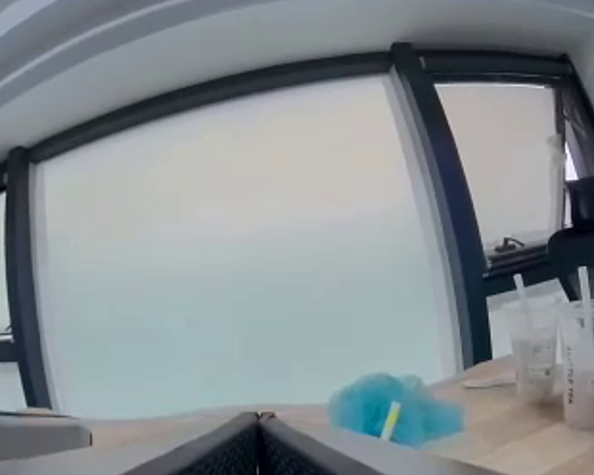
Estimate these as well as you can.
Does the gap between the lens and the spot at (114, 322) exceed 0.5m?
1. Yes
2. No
1

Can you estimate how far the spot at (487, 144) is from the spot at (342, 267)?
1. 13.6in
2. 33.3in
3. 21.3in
2

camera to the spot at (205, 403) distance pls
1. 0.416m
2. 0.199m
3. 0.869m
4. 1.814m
3

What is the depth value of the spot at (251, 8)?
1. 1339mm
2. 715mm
2

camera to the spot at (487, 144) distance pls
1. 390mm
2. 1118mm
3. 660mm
2

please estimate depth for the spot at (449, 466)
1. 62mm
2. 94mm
1

